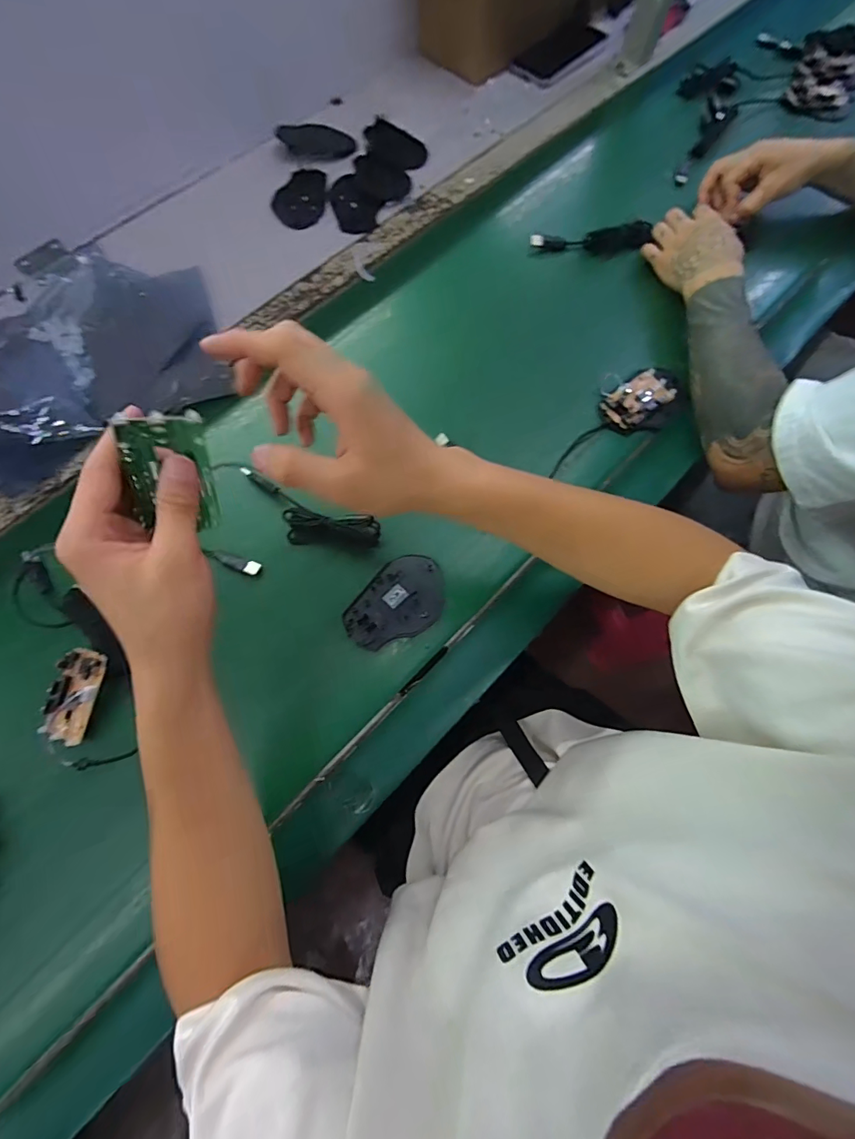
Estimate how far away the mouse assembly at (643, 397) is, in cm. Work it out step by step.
Edges: (599, 400), (676, 400)
Physical span ≈ 8.8 cm
Span in the image = 676 - 599 = 77 px
Focal length ≈ 460 px
Depth = focal length * physical span / span in the image = 460 * 8.8 / 77 = 52.6 cm
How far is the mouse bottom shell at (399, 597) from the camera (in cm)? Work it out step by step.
Edges: (355, 645), (437, 563)
Physical span ≈ 11.4 cm
Span in the image = sqrt((437 - 355)^2 + (645 - 563)^2) = 116 px
Depth = focal length * physical span / span in the image = 460 * 11.4 / 116 = 45.2 cm
